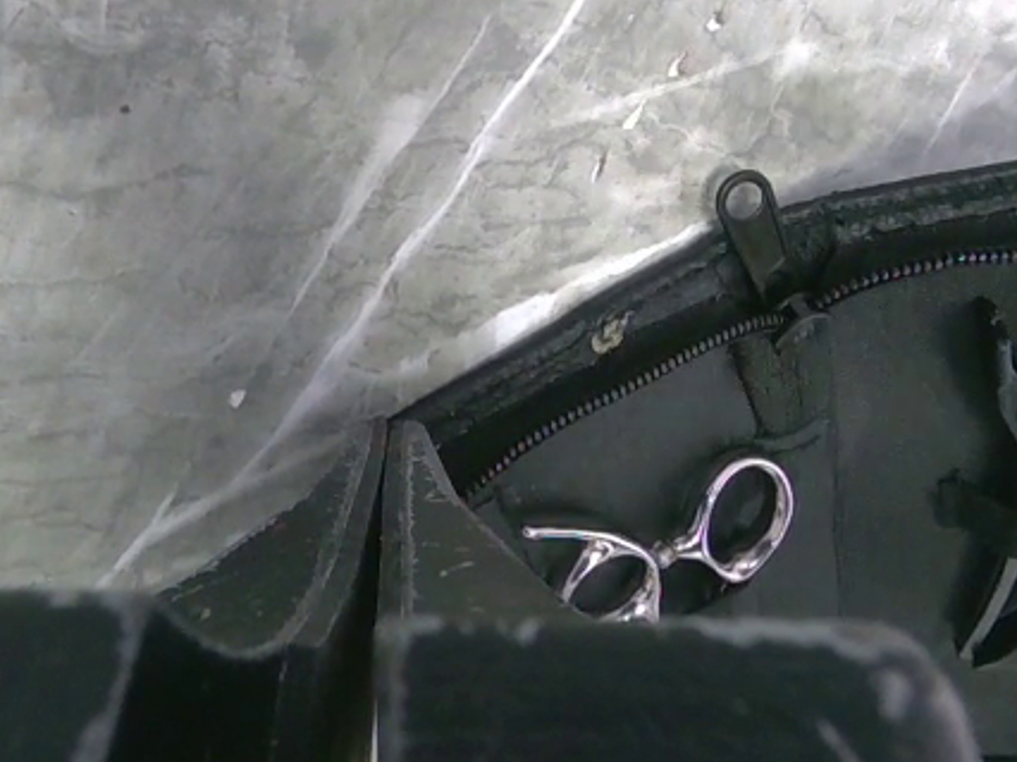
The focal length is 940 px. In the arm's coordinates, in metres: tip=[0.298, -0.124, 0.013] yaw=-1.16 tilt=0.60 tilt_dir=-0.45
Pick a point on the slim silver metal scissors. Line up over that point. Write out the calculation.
Slim silver metal scissors: at (602, 545)
Going straight down, the gripper lands at: (373, 417)
Offset right in the image: about 0.045 m
Offset up in the image: about -0.038 m
Image right, in the arm's axes = (cos(yaw), sin(yaw)) = (cos(-1.16), sin(-1.16)) = (0.399, -0.917)
Image up, in the arm's axes = (-sin(yaw), cos(yaw)) = (0.917, 0.399)
Move = offset right * image right + offset up * image up = 0.045 * (0.399, -0.917) + (-0.038) * (0.917, 0.399) = (-0.017, -0.056) m
New position = tip + move = (0.298, -0.124) + (-0.017, -0.056) = (0.281, -0.180) m
Length of the move = sqrt((-0.017)^2 + (-0.056)^2) = 0.059 m
Lined up before the move (within 0.02 m)? 0.059 >= 0.02, so no
